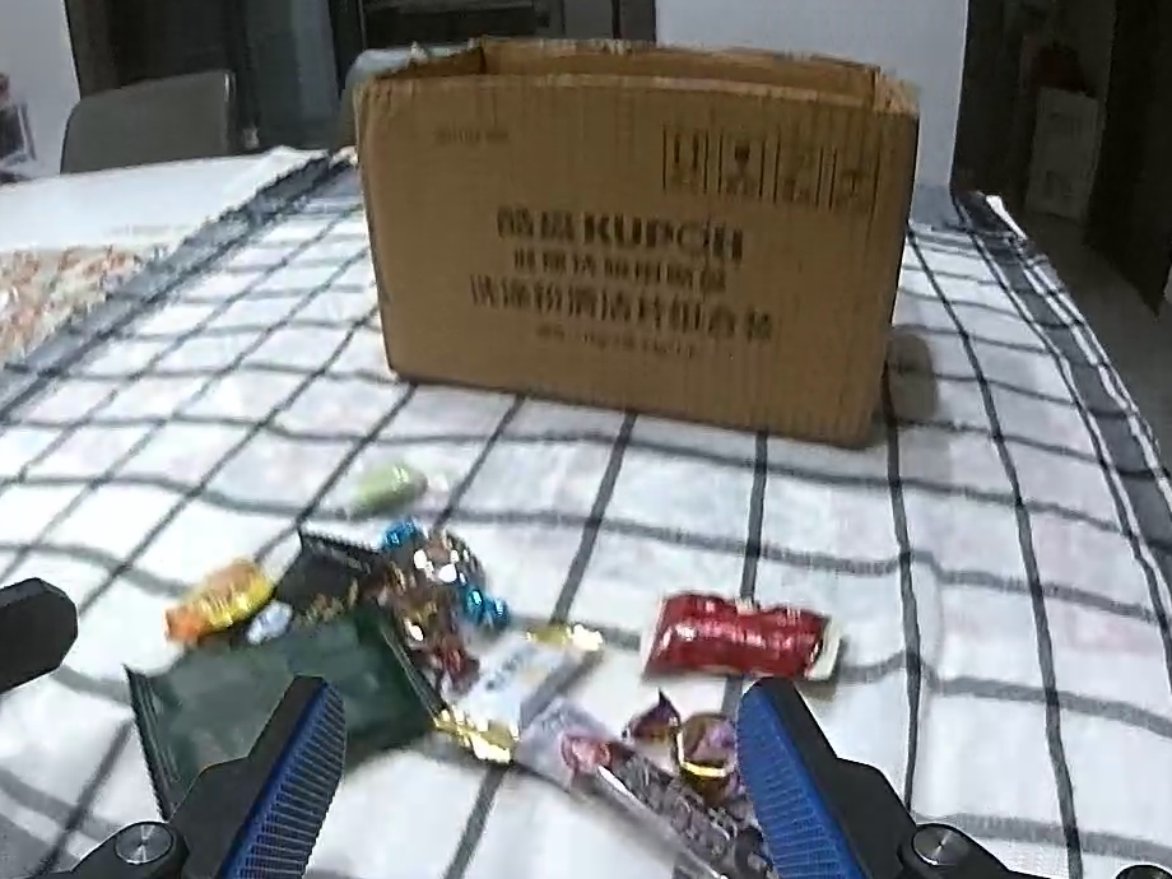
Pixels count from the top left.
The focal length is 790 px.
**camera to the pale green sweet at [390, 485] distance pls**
I'd say 0.312 m.

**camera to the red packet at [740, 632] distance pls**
I'd say 0.232 m.

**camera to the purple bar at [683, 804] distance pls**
I'd say 0.190 m.

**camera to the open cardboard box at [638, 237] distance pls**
I'd say 0.302 m.

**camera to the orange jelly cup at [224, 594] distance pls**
I'd say 0.254 m.

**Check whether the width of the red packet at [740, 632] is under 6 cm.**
yes

